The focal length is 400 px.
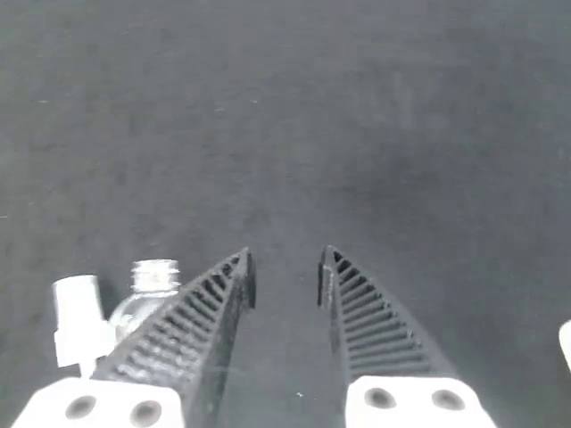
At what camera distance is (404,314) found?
99 millimetres

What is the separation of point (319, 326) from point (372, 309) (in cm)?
10.6

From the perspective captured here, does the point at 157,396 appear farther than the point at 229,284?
No

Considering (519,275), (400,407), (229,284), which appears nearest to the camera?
(400,407)

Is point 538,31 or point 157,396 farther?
point 538,31

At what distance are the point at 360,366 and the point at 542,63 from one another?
0.694 feet

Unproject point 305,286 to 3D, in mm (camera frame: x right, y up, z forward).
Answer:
(13, -40, 208)

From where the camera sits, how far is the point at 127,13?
0.808 feet

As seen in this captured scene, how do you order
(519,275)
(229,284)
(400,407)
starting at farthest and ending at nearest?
1. (519,275)
2. (229,284)
3. (400,407)

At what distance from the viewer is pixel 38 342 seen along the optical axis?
0.706 feet

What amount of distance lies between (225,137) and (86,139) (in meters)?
0.081

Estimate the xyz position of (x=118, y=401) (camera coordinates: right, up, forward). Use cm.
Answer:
(-3.0, -3.6, 7.5)

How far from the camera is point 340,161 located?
21.8 cm

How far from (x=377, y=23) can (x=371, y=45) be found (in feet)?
0.045

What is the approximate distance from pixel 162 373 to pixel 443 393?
0.056 meters

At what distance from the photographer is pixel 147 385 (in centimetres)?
8.1

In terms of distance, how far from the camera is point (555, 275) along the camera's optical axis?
0.198m

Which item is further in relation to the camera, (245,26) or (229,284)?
(245,26)

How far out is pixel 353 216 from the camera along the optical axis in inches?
8.36

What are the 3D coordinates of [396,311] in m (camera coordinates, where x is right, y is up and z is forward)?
(0.029, -0.025, 0.100)

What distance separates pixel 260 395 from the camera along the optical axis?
0.656 feet

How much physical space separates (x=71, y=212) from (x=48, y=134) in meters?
0.050

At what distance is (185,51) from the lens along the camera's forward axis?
238mm
